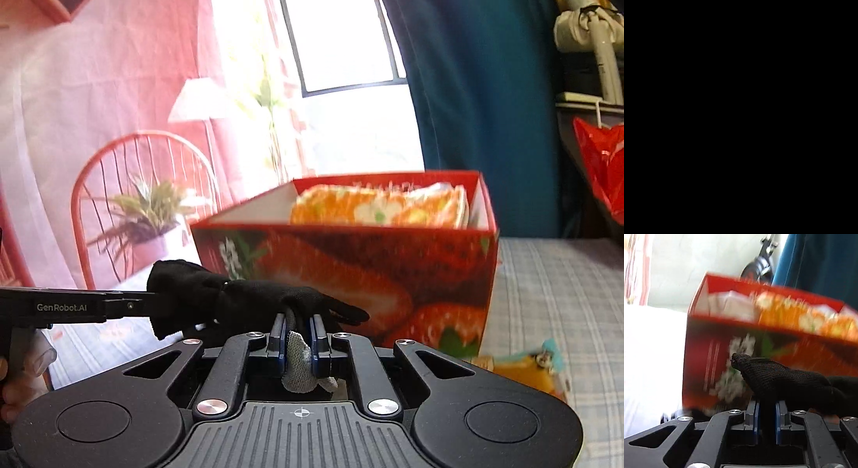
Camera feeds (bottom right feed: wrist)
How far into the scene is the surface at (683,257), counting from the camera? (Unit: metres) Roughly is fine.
Approximately 1.92 m
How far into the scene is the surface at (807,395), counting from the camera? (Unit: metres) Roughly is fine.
Approximately 0.15 m
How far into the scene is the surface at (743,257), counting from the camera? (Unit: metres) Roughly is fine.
Approximately 2.11 m
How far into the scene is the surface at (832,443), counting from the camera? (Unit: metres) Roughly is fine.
Approximately 0.07 m
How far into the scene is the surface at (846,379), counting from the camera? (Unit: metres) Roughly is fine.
Approximately 0.18 m
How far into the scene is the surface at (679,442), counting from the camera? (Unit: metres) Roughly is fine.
Approximately 0.08 m
